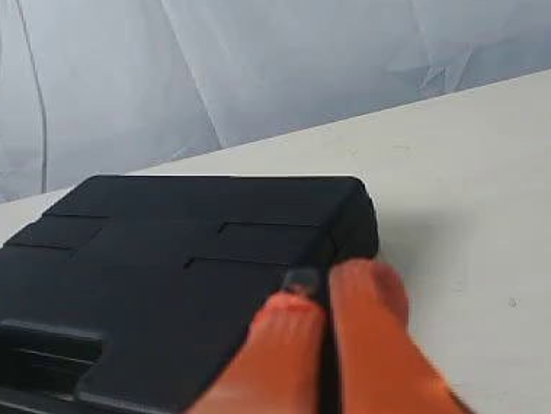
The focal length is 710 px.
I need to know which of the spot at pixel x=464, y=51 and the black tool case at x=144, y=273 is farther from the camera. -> spot at pixel x=464, y=51
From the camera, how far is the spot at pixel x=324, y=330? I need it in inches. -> 3.9
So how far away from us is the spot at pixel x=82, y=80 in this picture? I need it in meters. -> 0.701
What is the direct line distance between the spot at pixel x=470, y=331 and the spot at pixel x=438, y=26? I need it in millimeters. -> 370
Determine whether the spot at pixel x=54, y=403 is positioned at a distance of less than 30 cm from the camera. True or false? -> False.
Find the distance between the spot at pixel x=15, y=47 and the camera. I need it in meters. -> 0.684
